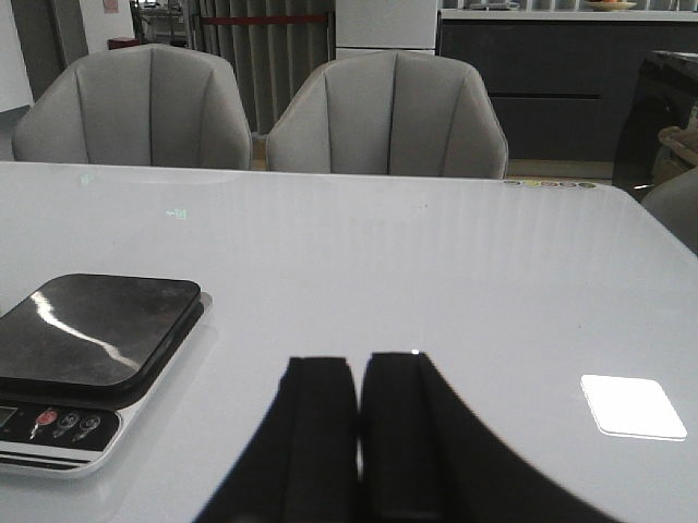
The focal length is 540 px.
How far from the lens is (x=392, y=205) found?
0.757 meters

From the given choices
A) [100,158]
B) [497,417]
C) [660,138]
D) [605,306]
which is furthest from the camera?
[660,138]

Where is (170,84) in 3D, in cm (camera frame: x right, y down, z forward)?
(-38.1, -35.8, 117.7)

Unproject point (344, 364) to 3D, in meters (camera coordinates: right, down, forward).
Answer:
(0.000, 0.025, 0.118)

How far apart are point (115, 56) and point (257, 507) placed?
1.295 meters

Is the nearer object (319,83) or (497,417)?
(497,417)

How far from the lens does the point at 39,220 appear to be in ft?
2.310

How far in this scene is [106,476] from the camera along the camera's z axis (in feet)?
1.066

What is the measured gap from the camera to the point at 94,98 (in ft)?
3.845

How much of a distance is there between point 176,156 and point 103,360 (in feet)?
2.967

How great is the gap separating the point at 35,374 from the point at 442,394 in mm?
342

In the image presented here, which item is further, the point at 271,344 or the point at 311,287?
the point at 311,287

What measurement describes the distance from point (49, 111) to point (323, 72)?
1.889 feet

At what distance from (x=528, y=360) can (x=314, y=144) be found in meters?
0.796

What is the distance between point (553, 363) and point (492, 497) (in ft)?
1.301

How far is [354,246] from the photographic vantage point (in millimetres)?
632

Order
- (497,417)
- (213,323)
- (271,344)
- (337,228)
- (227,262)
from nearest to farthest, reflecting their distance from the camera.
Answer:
(497,417), (271,344), (213,323), (227,262), (337,228)

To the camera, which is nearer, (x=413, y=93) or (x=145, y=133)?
(x=413, y=93)

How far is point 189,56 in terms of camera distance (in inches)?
46.11

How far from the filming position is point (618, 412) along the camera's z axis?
383mm

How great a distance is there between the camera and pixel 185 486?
1.047ft

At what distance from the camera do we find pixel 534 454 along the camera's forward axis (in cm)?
34.7

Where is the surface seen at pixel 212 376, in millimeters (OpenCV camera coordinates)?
(-102, 97, 410)
